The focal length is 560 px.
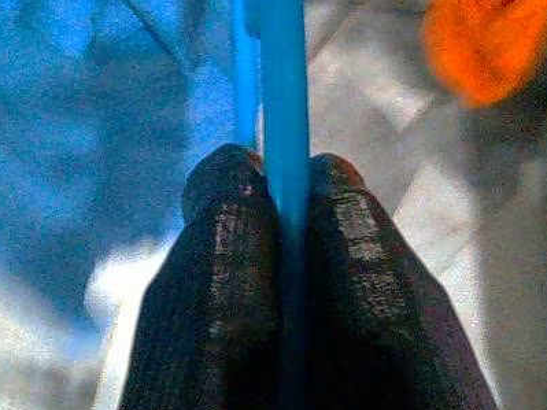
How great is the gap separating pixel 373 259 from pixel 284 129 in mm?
25

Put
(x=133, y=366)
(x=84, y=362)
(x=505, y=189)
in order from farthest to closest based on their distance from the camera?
(x=505, y=189) > (x=84, y=362) > (x=133, y=366)

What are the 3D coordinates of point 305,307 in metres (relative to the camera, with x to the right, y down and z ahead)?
(0.004, 0.013, 0.072)

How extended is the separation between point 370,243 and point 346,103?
1.050m

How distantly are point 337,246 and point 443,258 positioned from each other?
902 mm

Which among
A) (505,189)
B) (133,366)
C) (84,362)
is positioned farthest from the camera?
(505,189)

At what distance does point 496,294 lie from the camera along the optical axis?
2.984ft

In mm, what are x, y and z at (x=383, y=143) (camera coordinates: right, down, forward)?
(203, -117, 1043)

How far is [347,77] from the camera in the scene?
1135 millimetres

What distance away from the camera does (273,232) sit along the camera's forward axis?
71 mm

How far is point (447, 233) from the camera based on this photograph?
3.117 feet

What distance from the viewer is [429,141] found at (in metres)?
1.054

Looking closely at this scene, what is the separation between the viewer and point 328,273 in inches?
2.69

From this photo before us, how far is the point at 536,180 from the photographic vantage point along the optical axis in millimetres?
1018

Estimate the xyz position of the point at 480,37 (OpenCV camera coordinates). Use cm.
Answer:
(30.0, -24.4, 80.6)

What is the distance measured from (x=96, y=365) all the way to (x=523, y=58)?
75.7 cm

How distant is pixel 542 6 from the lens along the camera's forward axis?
0.734 meters

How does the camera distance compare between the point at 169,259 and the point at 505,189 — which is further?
the point at 505,189

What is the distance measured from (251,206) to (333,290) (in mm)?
15

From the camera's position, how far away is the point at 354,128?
1060mm
